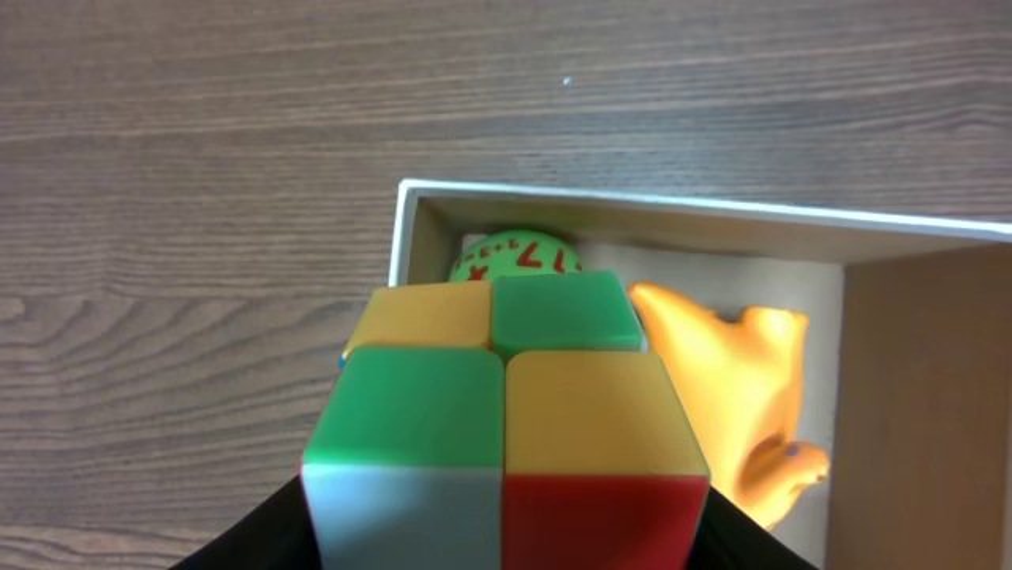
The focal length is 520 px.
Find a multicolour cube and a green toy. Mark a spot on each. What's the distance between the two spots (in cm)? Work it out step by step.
Multicolour cube: pixel (503, 456), depth ~ 6.5 cm
Green toy: pixel (517, 252), depth ~ 19.5 cm
Difference in the image plane ~ 3.5 cm
Depth difference = 19.5 - 6.5 = 13.0 cm
Straight-line distance = sqrt(difference in the image plane**2 + depth difference**2) = sqrt(3.5**2 + 13.0**2) = 13.5 cm
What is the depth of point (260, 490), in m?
0.263
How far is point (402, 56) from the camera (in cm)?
26.6
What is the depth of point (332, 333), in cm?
26.3
